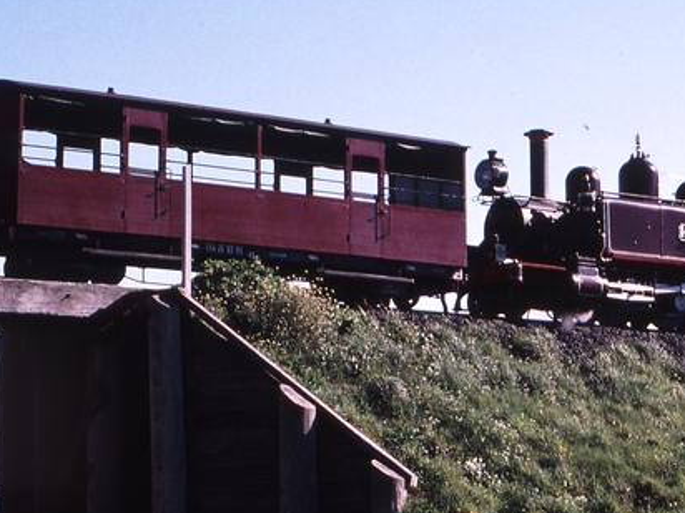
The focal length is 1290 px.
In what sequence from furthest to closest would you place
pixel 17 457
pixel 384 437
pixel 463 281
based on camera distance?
pixel 463 281
pixel 17 457
pixel 384 437

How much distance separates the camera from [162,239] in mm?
21494

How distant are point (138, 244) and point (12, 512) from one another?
15.1ft

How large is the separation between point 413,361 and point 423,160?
6395 millimetres

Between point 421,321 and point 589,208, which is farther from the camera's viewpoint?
point 589,208

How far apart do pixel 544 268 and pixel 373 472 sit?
31.3 feet

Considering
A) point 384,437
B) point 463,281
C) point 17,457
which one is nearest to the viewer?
point 384,437

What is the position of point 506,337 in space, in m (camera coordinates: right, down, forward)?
(2.68, 1.34, 20.95)

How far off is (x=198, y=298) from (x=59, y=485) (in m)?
3.38

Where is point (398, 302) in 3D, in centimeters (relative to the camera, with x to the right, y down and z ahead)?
(106, 89, 2458)

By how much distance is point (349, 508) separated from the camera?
1562 centimetres

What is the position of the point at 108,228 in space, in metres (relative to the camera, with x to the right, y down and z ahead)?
(-3.68, -0.44, 20.90)

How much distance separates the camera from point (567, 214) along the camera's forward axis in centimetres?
2550

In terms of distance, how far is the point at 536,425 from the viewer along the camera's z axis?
1816 cm

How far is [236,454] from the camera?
54.2ft

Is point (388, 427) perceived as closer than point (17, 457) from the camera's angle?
Yes

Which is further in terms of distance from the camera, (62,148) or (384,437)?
(62,148)

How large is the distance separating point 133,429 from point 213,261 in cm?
294

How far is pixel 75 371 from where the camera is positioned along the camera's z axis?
19.5 metres

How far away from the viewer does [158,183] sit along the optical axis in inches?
842

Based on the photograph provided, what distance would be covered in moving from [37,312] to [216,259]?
3.68 metres

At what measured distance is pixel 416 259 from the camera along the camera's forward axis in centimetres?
2363

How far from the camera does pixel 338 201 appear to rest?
22831mm
